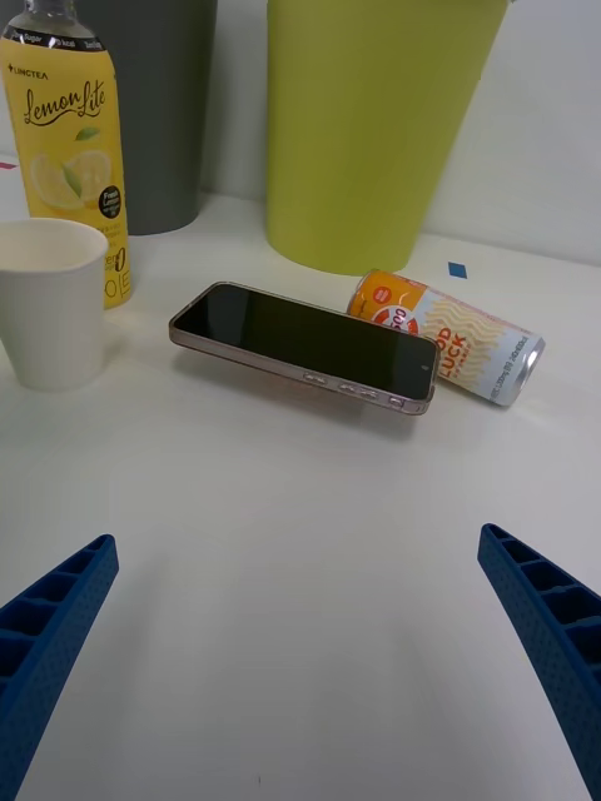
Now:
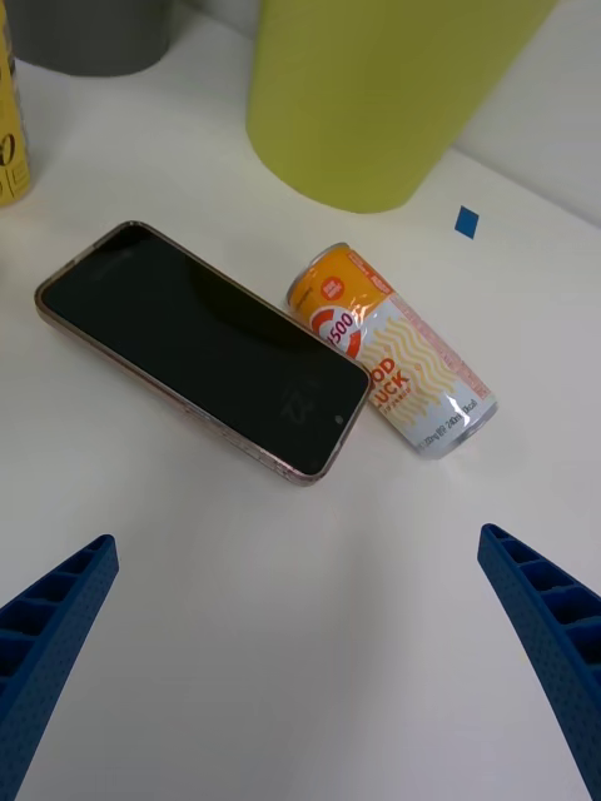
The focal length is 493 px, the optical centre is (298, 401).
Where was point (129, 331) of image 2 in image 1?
[245, 336]
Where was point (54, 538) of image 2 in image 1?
[223, 497]
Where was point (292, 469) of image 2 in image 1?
[406, 399]
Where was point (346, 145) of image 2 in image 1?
[353, 223]
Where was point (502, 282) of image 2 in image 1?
[503, 299]
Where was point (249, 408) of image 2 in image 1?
[353, 368]
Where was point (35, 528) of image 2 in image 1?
[205, 492]
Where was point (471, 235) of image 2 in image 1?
[465, 276]
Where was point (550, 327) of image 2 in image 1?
[557, 320]
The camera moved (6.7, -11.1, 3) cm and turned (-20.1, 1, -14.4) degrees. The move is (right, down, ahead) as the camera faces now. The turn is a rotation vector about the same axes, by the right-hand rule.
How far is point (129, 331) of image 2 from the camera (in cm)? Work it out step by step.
Same point in image 1: (245, 336)
Lens distortion: small
Corrected for the turn = (245, 336) rotated by (20.1, -1, 14.4) degrees = (273, 130)
Disparity in y = 130 - 331 = -201 px
Pixels from centre = 130 - 401 = -271 px
Depth = (focal length * move down - pixels from centre * move ahead) / disparity = (493 * (-11.1) - (-271) * 3) / (-201) = (-5472.3 - (-813)) / (-201) = -4659.3 / (-201) = 23.2 cm
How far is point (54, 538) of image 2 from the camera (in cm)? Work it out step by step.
Same point in image 1: (223, 497)
Lens distortion: small
Corrected for the turn = (223, 497) rotated by (20.1, -1, 14.4) degrees = (214, 301)
Disparity in y = 301 - 538 = -237 px
Pixels from centre = 301 - 401 = -100 px
Depth = (focal length * move down - pixels from centre * move ahead) / disparity = (493 * (-11.1) - (-100) * 3) / (-237) = (-5472.3 - (-300)) / (-237) = -5172.3 / (-237) = 21.8 cm
